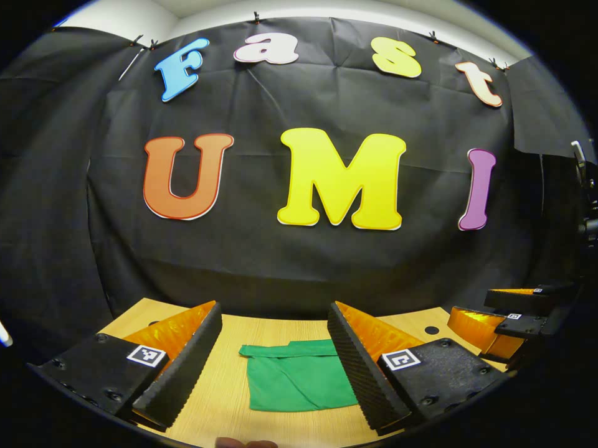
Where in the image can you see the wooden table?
(228, 398)

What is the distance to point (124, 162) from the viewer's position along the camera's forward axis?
40.3 centimetres

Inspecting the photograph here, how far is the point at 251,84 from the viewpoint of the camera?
414 mm

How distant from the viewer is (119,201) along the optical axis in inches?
16.38

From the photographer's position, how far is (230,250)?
1.529 feet

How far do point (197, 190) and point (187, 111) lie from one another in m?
0.275

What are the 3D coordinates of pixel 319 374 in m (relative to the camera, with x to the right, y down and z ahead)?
(0.055, 0.363, 0.310)

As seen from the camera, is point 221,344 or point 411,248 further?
point 411,248

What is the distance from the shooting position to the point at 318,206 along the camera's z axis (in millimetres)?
477

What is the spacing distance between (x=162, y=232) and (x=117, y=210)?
20.2 cm

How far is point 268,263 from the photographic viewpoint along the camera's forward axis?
47.9 cm

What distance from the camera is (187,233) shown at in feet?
1.481

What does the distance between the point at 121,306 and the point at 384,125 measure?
1107 millimetres

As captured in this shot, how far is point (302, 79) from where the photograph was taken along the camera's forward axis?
0.421m

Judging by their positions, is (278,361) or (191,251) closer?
(278,361)

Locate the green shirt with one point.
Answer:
(301,378)

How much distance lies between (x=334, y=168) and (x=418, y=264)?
414 millimetres

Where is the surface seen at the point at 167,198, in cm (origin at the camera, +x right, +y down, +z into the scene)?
(-34.1, -7.9, 43.8)
